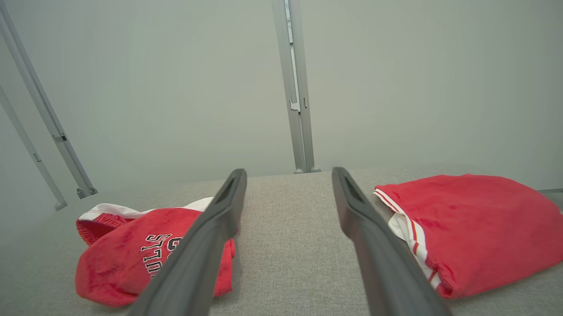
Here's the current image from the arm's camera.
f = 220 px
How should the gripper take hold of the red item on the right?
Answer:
Pinch a fabric fold gently.
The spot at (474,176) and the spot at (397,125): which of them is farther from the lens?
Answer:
spot at (397,125)
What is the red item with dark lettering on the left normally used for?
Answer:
Being worn as clothing.
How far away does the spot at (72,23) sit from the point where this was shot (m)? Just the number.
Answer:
0.737
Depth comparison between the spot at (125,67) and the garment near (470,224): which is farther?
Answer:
spot at (125,67)
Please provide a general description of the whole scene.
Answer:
Two red fabric items with white edging rest on a beige, textured surface, one on each side of the view. The one on the left is bunched up and bears dark lettering, while the one on the right lies in a flatter bundle. Two dark gripper fingers extend between them, and pale panels with metal uprights stand in the background.
